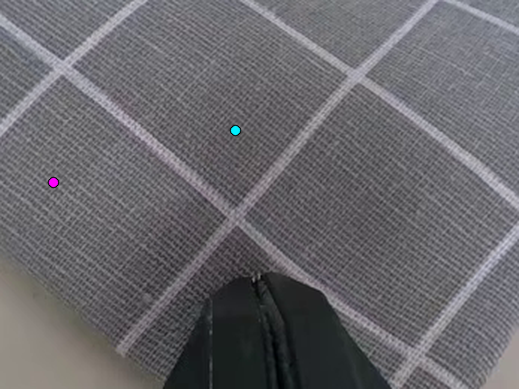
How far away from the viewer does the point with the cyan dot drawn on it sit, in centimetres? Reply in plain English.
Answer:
Roughly 10.5 cm.
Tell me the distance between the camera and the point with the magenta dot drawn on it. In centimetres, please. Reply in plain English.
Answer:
About 9.7 cm from the camera.
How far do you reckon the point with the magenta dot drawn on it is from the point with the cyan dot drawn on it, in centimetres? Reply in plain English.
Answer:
Looks like 3.2 cm.
